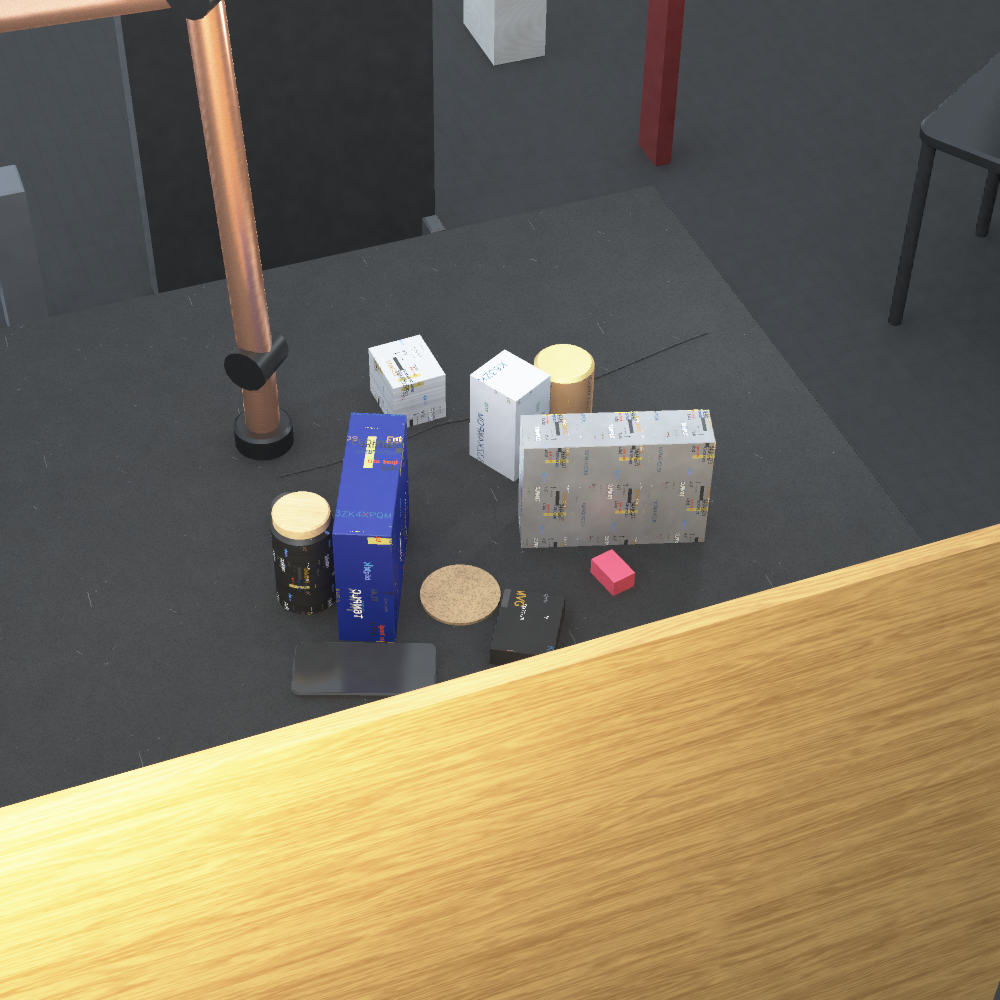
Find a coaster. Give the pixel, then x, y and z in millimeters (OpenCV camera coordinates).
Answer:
[460,595], at (-45, 109, 2232)

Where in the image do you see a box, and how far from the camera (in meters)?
(614, 478), 2.223 meters

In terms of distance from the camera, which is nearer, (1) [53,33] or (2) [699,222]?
(2) [699,222]

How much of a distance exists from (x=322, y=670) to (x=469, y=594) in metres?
0.200

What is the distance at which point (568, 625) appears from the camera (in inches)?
86.87

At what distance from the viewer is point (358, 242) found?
402.6 centimetres

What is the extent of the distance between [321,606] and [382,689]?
0.454 ft

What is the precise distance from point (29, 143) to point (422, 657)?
2610 millimetres

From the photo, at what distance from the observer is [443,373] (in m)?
2.410

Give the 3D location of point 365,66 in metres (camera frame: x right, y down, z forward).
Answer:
(-0.258, -0.833, 3.750)

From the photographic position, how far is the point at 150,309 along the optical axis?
8.555ft

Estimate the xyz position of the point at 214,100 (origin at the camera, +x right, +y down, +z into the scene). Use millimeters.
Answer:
(-302, -422, 2061)

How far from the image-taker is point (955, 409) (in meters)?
3.764

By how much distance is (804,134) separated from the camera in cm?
444.1

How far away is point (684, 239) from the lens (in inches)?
107.66

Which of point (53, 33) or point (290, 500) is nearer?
point (290, 500)

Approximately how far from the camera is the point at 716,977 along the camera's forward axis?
2.153 m

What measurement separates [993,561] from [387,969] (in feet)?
2.293

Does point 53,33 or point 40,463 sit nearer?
point 40,463
